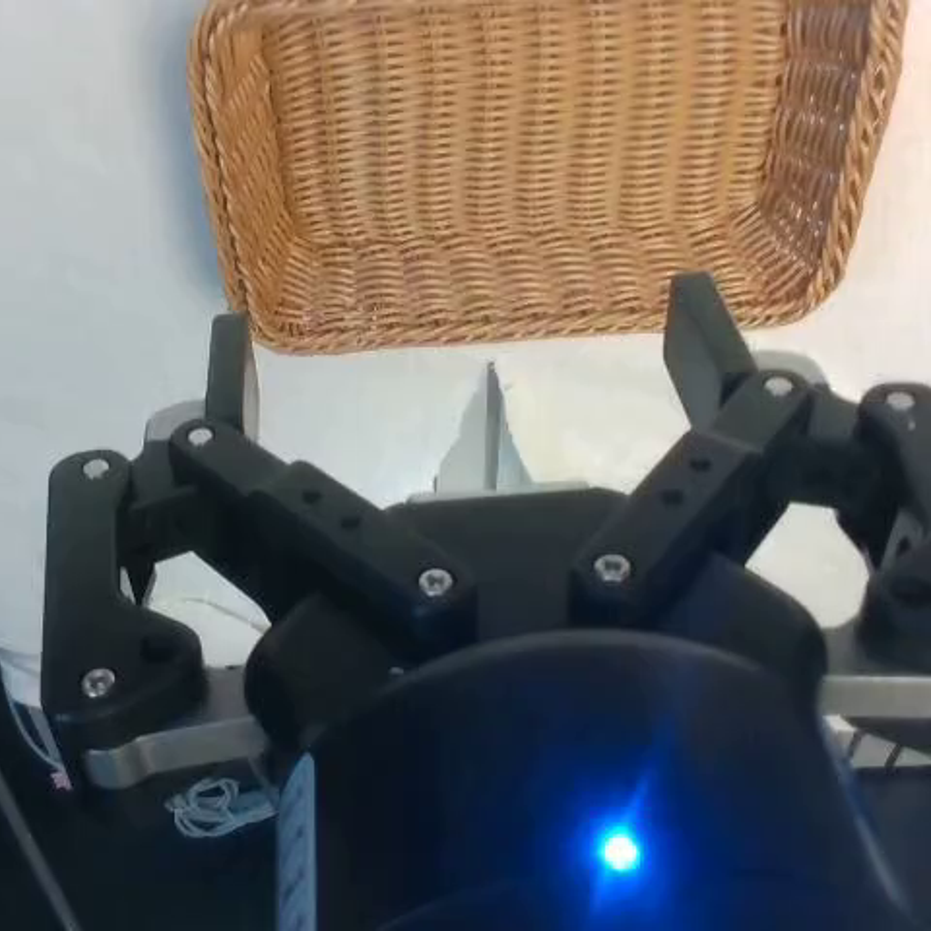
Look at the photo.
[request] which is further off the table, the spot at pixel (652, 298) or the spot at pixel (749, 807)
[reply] It's the spot at pixel (749, 807).
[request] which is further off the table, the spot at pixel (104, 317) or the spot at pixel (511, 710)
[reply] The spot at pixel (511, 710) is higher.
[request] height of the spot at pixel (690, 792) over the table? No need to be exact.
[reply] It's 47 cm up.
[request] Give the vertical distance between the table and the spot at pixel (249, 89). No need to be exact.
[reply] Its height is 3 cm.
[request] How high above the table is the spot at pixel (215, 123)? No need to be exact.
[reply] It's 6 cm up.
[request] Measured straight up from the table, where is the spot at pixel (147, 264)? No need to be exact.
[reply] It's 0 cm up.
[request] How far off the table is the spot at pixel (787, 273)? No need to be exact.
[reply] It's 4 cm up.
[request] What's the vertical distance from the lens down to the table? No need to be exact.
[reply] It's 52 cm up.
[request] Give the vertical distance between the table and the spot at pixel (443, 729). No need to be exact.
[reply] Its height is 46 cm.
